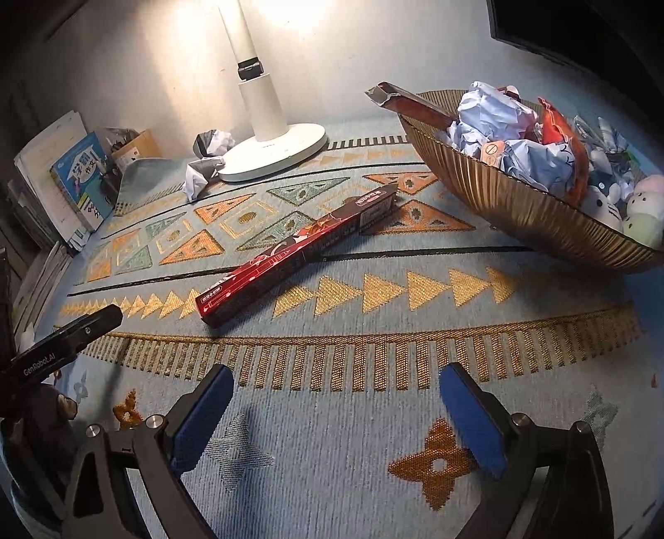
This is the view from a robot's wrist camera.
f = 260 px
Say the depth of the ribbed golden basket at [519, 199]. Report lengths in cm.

The ribbed golden basket at [519, 199] sits about 8.8cm away.

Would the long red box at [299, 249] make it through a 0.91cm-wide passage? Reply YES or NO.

NO

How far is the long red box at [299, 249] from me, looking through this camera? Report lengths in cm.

About 15.7cm from the camera.

